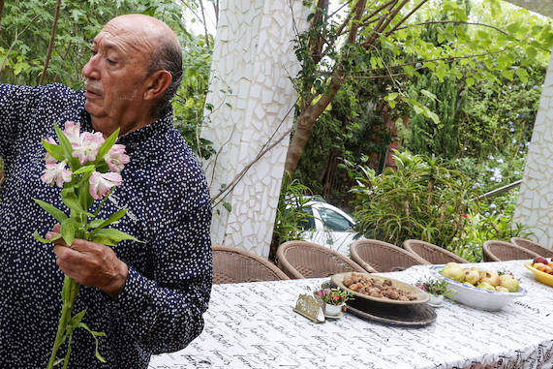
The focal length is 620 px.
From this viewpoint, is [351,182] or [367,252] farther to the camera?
[351,182]

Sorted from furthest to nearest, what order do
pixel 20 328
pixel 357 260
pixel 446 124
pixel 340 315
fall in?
pixel 446 124, pixel 357 260, pixel 340 315, pixel 20 328

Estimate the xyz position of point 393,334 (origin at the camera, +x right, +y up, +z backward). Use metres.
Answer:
(0.42, -0.55, -2.43)

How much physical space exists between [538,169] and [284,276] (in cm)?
380

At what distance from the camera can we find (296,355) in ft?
6.72

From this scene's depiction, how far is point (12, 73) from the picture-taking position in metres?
3.86

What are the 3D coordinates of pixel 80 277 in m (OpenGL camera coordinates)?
(-0.32, -0.15, -0.98)

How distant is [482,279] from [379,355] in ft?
3.72

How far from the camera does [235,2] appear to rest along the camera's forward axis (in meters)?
3.54

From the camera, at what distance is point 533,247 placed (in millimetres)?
5223

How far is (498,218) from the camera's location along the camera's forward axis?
20.6 ft

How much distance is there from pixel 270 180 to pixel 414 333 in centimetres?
142

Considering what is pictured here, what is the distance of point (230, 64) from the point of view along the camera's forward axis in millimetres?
3562

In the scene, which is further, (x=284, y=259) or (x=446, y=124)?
(x=446, y=124)

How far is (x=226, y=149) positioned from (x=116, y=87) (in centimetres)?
227

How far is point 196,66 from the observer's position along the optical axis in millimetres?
4131

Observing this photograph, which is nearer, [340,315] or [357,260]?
[340,315]

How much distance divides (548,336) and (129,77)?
7.36 ft

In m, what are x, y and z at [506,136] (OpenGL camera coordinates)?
(3.04, 0.68, -9.02)

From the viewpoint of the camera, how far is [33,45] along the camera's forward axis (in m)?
4.07

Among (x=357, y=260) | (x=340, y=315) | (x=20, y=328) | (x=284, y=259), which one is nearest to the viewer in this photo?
(x=20, y=328)

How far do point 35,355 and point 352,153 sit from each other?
777 cm

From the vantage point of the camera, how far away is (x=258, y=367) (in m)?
1.90
